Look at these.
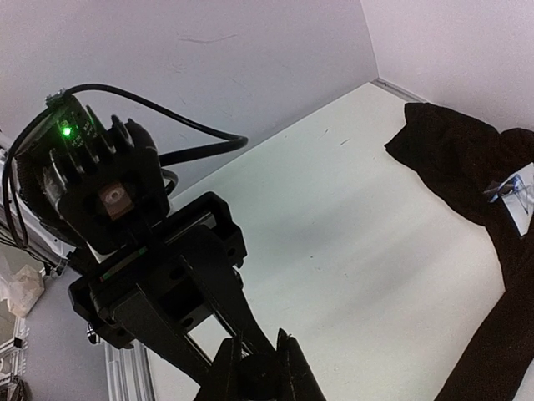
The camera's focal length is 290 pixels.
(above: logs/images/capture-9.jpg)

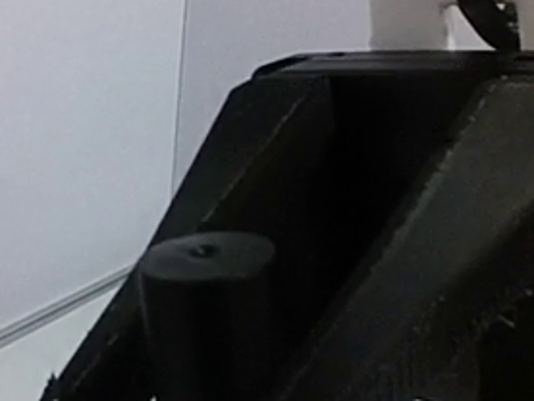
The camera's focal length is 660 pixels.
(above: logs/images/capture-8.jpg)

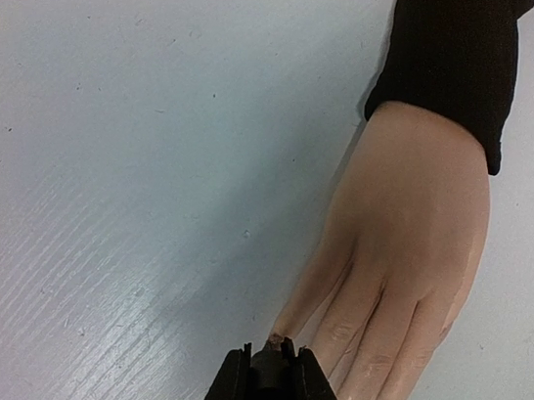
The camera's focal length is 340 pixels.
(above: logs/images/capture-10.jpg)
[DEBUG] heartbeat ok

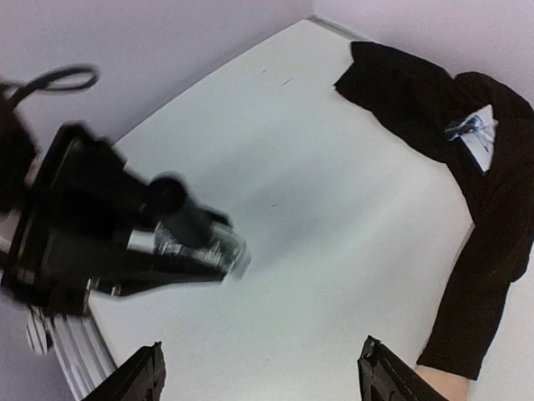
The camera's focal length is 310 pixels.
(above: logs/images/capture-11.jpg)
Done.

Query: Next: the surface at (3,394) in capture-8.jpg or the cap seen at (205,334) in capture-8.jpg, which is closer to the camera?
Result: The cap seen at (205,334) in capture-8.jpg.
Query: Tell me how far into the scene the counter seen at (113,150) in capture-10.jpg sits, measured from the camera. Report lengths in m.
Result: Around 0.143 meters.
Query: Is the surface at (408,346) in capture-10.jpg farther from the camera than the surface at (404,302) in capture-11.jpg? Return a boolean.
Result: False
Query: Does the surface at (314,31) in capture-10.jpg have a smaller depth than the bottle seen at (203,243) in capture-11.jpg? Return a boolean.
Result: False
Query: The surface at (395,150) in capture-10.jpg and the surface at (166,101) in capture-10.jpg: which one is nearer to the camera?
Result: The surface at (395,150) in capture-10.jpg.
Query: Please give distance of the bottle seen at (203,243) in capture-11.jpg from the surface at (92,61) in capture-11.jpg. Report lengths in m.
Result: Around 0.515 meters.
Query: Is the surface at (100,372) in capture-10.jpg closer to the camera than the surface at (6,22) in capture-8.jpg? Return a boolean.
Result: True
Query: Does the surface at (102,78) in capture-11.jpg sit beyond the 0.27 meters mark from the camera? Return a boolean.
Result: True
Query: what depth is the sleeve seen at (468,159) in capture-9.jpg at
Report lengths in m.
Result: Around 0.356 meters.
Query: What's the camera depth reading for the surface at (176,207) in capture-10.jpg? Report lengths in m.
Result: Around 0.145 meters.
